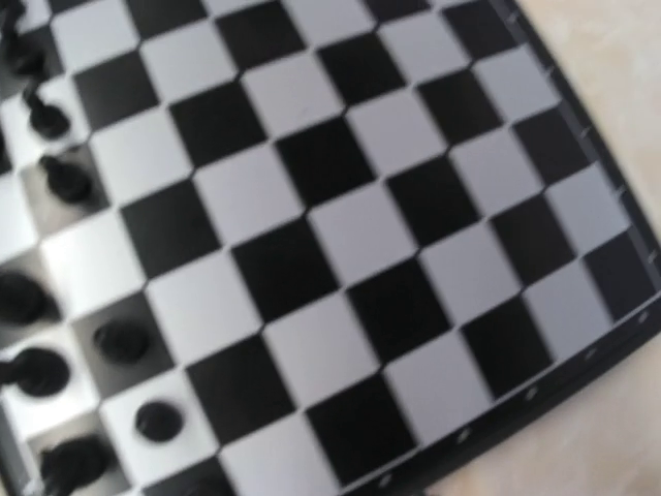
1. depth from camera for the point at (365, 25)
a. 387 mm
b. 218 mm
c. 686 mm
b
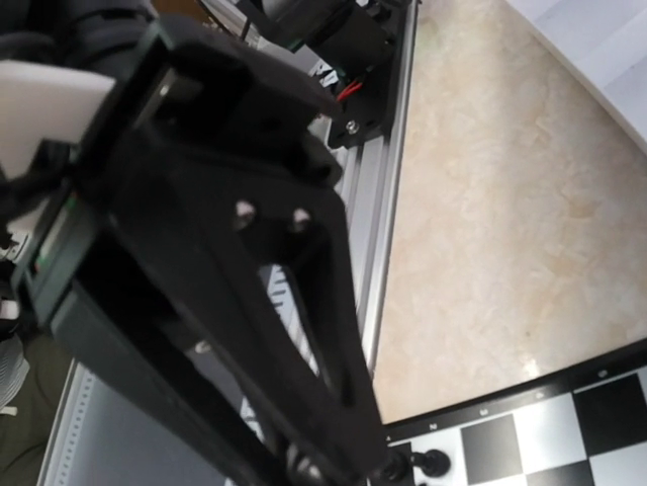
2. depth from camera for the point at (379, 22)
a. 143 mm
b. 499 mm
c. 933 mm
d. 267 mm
b
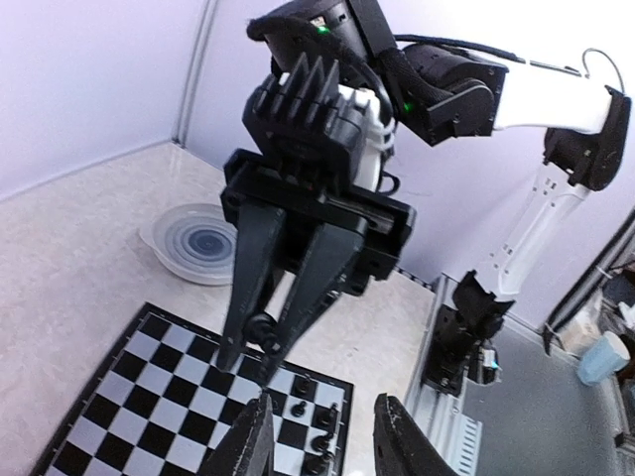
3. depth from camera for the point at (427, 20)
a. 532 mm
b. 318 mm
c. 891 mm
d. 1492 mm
a
